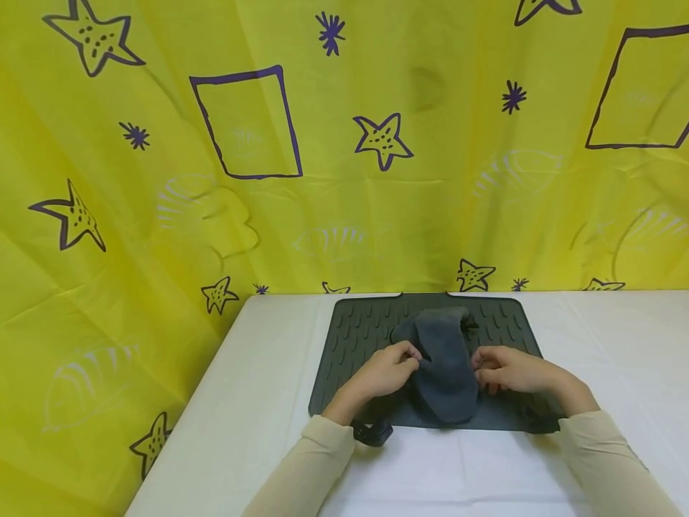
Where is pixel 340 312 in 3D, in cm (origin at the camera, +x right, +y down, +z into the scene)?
(-0.7, 13.1, 74.5)

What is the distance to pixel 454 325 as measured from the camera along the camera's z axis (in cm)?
54.3

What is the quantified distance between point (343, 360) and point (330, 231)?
0.277m

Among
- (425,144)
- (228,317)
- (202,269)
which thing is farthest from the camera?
(228,317)

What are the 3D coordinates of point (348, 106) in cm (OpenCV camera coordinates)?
(0.6, -26.4, 53.0)

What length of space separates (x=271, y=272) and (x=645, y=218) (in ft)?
2.457

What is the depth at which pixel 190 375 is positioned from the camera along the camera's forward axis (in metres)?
0.648

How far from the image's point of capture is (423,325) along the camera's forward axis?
0.568 meters

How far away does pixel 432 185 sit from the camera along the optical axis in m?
0.592

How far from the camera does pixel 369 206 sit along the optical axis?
0.639 meters

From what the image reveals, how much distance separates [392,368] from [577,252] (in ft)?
1.526

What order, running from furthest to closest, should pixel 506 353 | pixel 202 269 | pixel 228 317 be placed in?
pixel 228 317 → pixel 202 269 → pixel 506 353

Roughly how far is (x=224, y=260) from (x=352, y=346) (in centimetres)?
35.4

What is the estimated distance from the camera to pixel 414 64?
18.22 inches

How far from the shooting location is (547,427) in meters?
0.424

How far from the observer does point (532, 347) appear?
59.5 centimetres

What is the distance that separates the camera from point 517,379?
45.2 cm

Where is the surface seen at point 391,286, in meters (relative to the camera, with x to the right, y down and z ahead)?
(0.108, 0.073, 0.772)

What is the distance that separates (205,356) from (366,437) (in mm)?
396

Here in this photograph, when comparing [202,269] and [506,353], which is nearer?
[506,353]

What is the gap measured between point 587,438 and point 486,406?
0.146 meters

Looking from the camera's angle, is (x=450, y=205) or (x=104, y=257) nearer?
(x=104, y=257)

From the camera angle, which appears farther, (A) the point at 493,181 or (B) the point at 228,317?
(B) the point at 228,317
